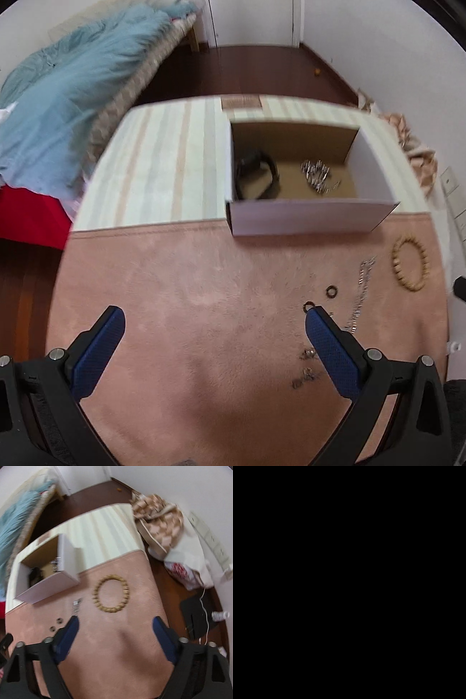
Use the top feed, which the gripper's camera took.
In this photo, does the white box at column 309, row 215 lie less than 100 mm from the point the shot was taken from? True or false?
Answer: false
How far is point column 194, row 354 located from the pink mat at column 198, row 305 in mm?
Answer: 52
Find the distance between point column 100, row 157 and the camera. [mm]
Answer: 409
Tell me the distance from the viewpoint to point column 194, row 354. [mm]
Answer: 194
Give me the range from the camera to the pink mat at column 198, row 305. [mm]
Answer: 217
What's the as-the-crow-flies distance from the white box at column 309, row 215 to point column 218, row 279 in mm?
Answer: 113
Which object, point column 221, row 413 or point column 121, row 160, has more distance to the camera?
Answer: point column 121, row 160
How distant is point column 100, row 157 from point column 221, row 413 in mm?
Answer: 519
